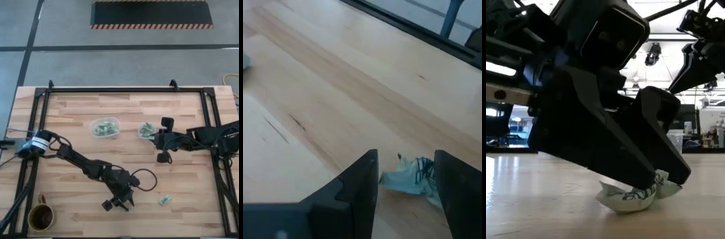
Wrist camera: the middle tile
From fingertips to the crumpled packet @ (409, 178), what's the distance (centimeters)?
1.1cm.

